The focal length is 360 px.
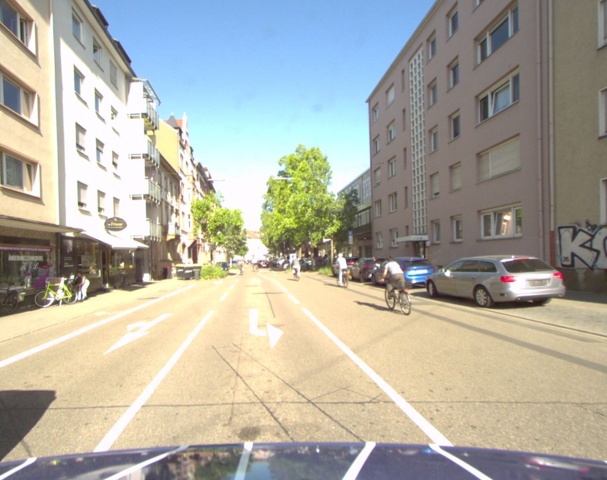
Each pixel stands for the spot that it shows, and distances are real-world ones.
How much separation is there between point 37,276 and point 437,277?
15693mm

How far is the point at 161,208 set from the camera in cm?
3197

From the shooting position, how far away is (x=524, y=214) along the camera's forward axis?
16.0m

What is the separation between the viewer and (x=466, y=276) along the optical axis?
472 inches

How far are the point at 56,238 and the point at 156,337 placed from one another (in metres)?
9.57

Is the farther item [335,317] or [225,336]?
[335,317]

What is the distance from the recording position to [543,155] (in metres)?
15.1

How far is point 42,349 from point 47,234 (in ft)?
28.1

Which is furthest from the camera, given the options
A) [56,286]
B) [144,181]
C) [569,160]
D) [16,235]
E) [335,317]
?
[144,181]

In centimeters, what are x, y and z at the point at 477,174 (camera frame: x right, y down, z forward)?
(805, -306, 1912)

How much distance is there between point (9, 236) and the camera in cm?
1087

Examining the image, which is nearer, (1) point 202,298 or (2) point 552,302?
(2) point 552,302

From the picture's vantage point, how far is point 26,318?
10.2m

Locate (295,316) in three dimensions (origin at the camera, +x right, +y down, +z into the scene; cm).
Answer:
(-32, 221, 1040)

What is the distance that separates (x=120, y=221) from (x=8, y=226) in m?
9.07

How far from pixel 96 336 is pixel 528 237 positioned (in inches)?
625

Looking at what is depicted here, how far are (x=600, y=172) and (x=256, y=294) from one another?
12769mm

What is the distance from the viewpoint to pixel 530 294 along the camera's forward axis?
10226 millimetres

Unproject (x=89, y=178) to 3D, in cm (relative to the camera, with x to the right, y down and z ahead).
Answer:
(-1100, -313, 1715)

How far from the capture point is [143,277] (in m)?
26.7

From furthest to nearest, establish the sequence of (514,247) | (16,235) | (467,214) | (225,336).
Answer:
1. (467,214)
2. (514,247)
3. (16,235)
4. (225,336)

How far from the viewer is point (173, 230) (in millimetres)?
32577
